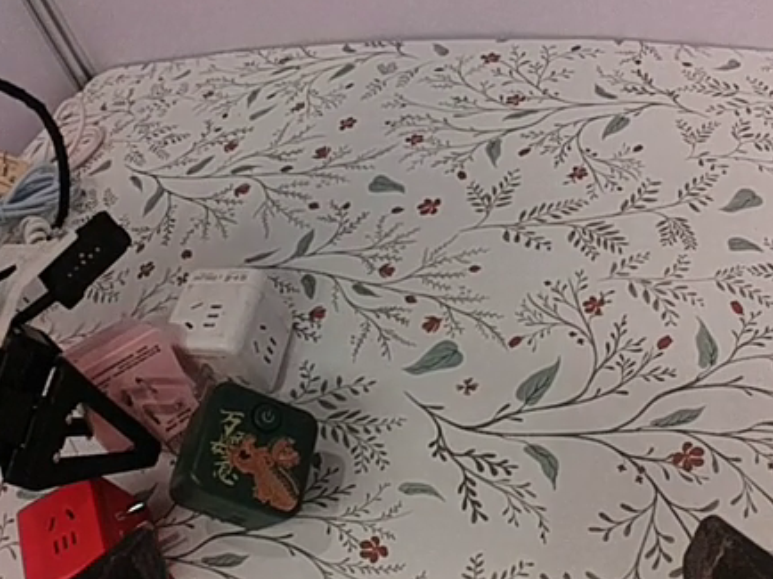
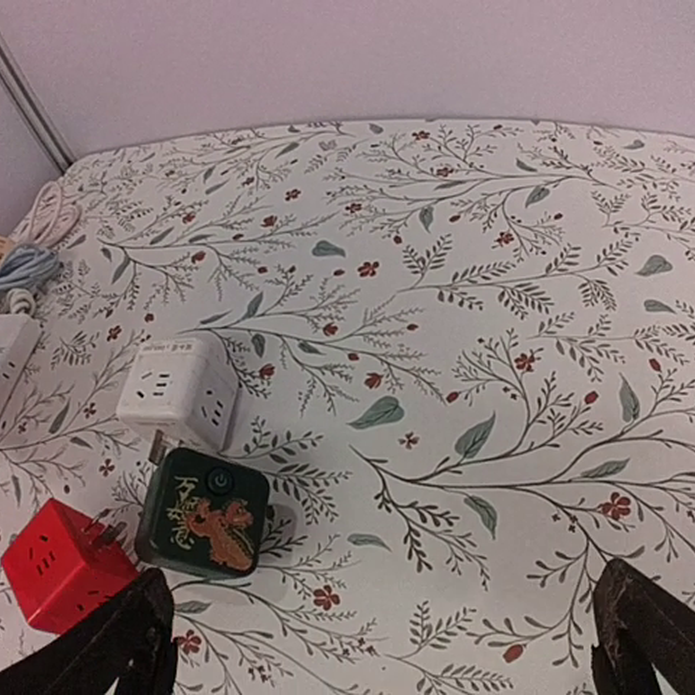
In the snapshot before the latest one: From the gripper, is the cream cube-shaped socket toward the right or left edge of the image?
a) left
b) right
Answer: a) left
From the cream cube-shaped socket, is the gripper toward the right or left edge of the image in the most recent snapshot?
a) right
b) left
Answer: a) right
